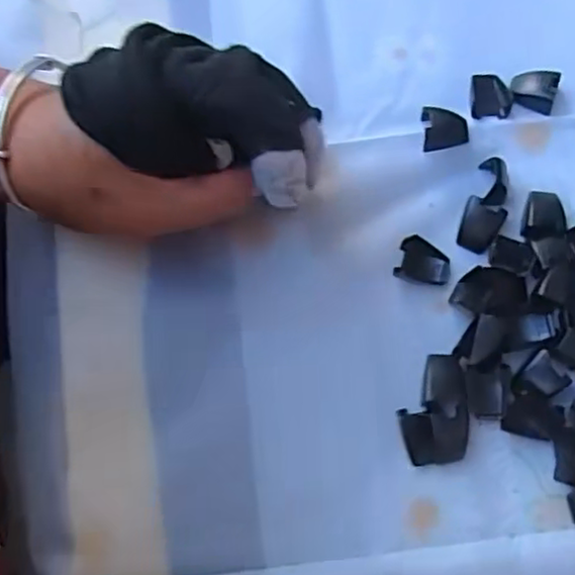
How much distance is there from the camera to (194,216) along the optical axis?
0.913 ft

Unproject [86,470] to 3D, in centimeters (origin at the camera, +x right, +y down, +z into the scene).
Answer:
(-8.1, 7.4, 29.8)

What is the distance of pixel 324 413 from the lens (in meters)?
0.29

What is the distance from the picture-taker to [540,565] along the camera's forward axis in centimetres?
27.5

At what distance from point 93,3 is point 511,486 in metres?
0.30

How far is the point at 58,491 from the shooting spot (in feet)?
0.98

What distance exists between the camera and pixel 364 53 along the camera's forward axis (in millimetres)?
332

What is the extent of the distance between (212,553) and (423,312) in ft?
0.43

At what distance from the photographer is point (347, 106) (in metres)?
0.33

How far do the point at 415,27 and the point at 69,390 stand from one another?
9.29 inches

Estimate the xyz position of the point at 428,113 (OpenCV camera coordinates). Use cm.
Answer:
(6.7, -8.2, 31.4)

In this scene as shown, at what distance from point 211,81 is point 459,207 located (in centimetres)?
12.8

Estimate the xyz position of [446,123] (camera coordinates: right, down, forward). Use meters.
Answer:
(0.075, -0.077, 0.313)

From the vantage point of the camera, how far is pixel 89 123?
0.832 ft

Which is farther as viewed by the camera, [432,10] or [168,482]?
[432,10]

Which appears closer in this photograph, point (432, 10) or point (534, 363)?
point (534, 363)

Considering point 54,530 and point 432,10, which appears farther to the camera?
point 432,10

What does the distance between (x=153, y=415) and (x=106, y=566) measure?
60mm

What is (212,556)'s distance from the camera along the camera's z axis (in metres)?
0.29

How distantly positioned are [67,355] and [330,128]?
0.512ft

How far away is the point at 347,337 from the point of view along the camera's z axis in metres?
0.29
